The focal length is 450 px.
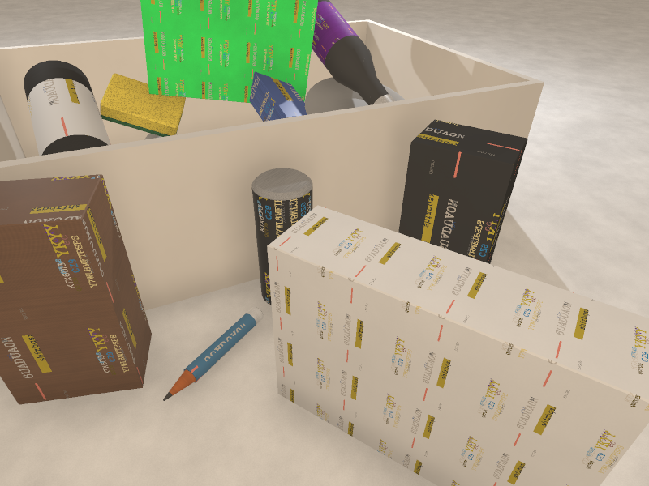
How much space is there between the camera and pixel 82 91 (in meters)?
0.550

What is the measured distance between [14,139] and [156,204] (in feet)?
1.294

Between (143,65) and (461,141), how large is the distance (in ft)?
1.680

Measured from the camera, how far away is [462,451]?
27.9 cm

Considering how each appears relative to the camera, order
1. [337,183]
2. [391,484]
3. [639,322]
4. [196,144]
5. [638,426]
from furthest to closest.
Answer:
[337,183] → [196,144] → [391,484] → [639,322] → [638,426]

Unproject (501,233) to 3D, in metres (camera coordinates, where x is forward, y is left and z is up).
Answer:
(0.564, -0.223, 0.012)

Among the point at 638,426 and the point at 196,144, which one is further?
the point at 196,144

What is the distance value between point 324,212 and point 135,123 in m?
0.390

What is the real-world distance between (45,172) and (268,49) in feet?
1.114

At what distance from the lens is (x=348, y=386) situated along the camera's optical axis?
0.310 metres

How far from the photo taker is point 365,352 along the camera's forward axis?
0.281 m

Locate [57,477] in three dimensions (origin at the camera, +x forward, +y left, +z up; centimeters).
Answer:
(31.4, 18.7, -16.4)

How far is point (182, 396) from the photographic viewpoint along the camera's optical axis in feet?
1.206

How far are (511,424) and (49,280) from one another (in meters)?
0.297

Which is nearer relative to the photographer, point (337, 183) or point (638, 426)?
point (638, 426)

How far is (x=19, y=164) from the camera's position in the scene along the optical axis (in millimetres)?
327

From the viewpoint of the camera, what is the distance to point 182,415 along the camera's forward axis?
1.161ft

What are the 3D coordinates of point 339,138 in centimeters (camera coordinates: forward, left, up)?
(43.5, -1.5, 10.1)

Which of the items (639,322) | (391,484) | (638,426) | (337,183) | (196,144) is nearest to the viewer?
(638,426)

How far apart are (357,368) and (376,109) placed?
0.256 meters

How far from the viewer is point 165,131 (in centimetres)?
59.3

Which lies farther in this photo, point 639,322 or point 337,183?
point 337,183

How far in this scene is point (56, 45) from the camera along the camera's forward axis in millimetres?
617
